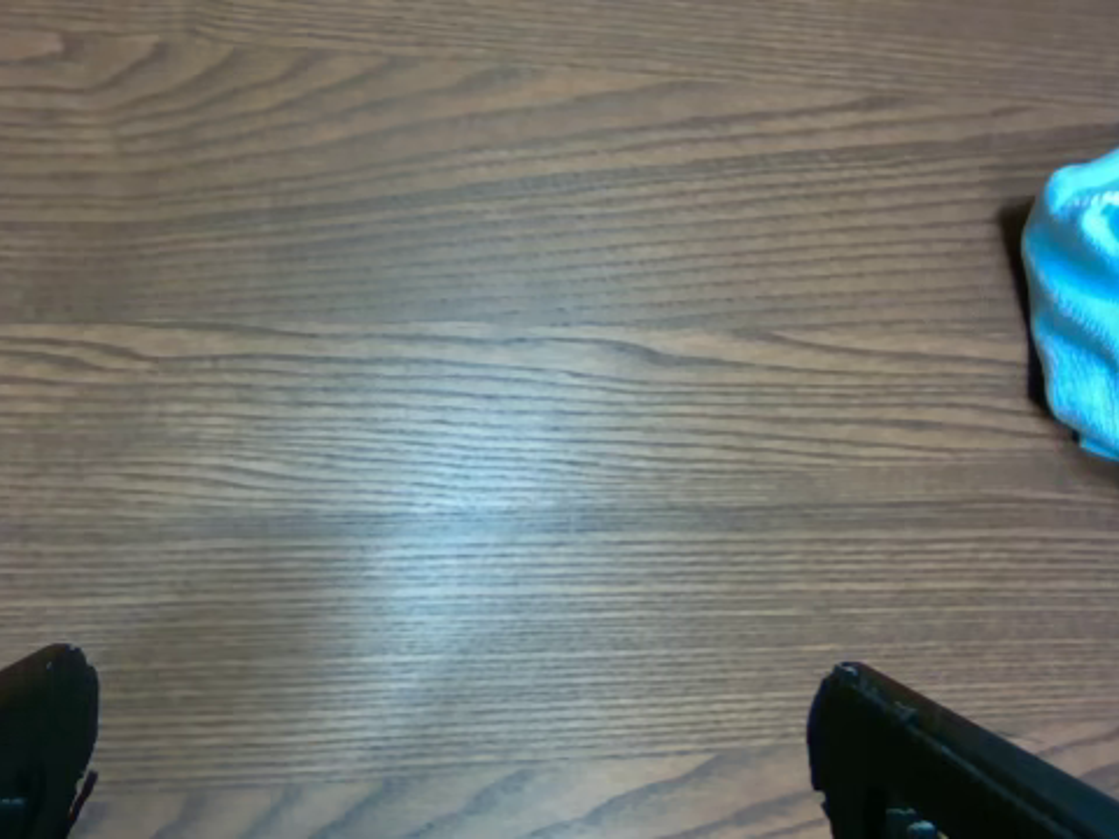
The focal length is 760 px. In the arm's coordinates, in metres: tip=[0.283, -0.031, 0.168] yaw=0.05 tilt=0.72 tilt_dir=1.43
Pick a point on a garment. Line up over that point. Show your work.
Garment: pixel (1113, 241)
Where the gripper would land: (373, 638)
Gap right in the picture: about 0.295 m
Gap up in the picture: about 0.157 m
Picture right, in the arm's axes = (cos(yaw), sin(yaw)) = (cos(0.05), sin(0.05)) = (0.999, 0.050)
Picture up, in the arm's axes = (-sin(yaw), cos(yaw)) = (-0.050, 0.999)
Move = gap right * picture right + gap up * picture up = 0.295 * (0.999, 0.050) + 0.157 * (-0.050, 0.999) = (0.287, 0.172) m
Goal = tip + move = (0.283, -0.031) + (0.287, 0.172) = (0.570, 0.141) m
Length of the move = sqrt(0.287^2 + 0.172^2) = 0.335 m
Lined up before the move (within 0.02 m)? 0.335 >= 0.02, so no
